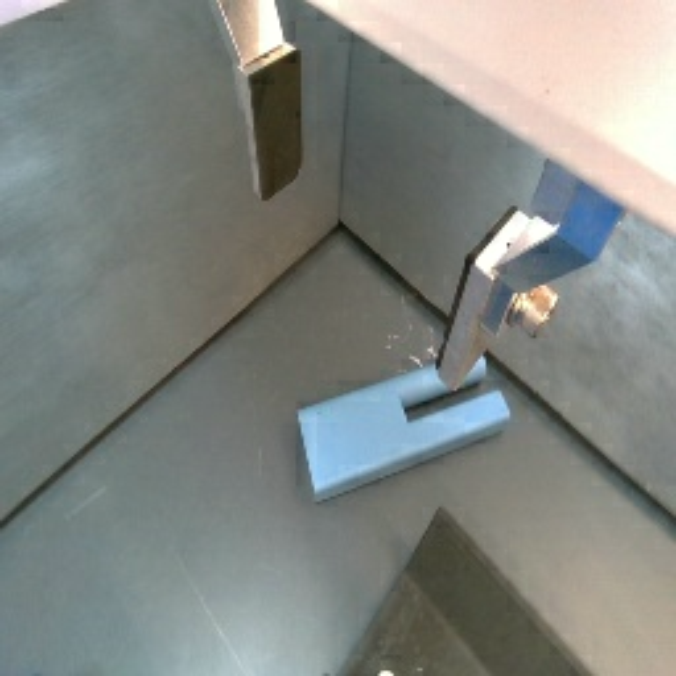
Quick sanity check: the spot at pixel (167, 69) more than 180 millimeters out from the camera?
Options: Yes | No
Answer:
Yes
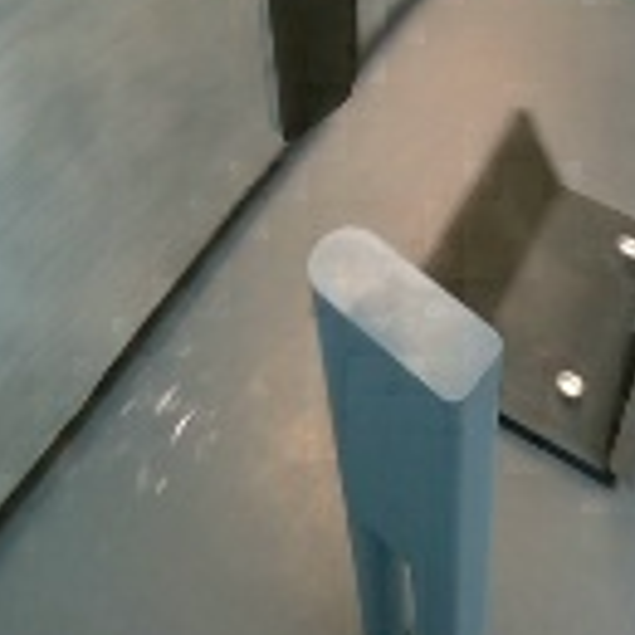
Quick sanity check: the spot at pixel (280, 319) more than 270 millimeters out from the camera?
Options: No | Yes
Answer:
Yes
